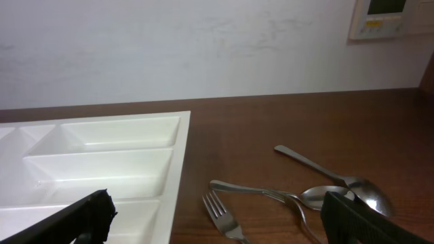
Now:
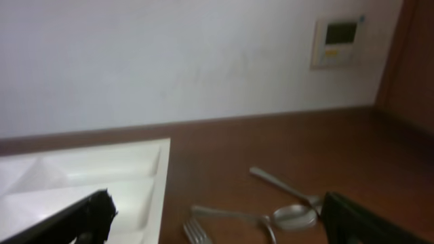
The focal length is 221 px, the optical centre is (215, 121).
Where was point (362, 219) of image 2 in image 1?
on the gripper
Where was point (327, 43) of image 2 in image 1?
[369, 13]
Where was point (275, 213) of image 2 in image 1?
[305, 192]
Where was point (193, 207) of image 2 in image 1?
[213, 182]
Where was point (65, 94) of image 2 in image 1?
[86, 64]
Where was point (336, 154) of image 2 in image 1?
[375, 135]
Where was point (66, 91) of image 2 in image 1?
[87, 61]
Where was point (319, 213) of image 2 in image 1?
[357, 196]
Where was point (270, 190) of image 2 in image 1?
[299, 169]
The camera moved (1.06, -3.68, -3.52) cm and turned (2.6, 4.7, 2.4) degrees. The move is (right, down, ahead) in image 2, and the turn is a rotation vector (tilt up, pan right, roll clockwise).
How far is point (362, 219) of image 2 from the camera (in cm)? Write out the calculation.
Same point in image 1: it moves with the camera, so can't triangulate
Depth ~ 6.8 cm
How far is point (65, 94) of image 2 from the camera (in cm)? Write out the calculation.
Same point in image 1: (86, 64)
Lens distortion: small
Without the rotation = (86, 64) rotated by (-2.6, -4.7, -2.4) degrees = (60, 78)
Parallax in y = 78 - 94 = -16 px
Pixels from centre = 78 - 121 = -43 px
Depth = (focal length * move down - pixels from centre * move ahead) / parallax = (221 * (-3.68) - (-43) * (-3.52)) / (-16) = (-813.28 - 151.36) / (-16) = -964.64 / (-16) = 60.3 cm
